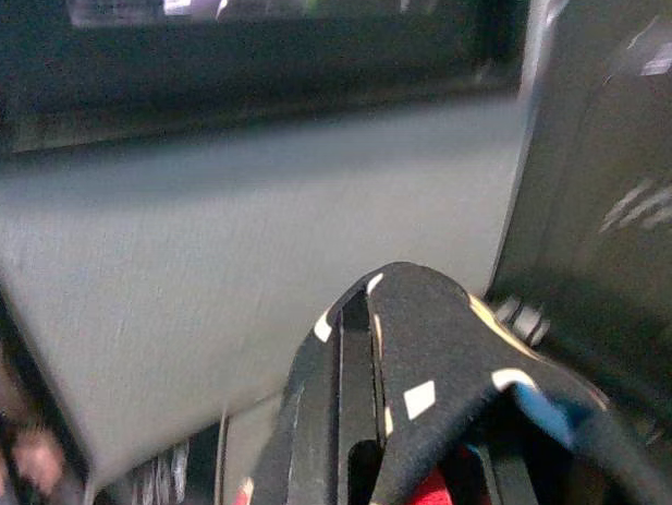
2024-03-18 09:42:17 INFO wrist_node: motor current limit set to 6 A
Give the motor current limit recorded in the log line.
6 A
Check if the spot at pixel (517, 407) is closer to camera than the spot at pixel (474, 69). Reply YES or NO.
YES.
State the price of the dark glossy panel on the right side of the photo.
Can't tell from the photo
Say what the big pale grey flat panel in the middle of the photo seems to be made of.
Possibly metal or painted metal
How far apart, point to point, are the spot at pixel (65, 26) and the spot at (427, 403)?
The distance from the spot at pixel (65, 26) to the spot at (427, 403) is 371 millimetres.
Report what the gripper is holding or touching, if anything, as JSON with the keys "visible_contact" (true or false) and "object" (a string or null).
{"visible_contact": false, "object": null}
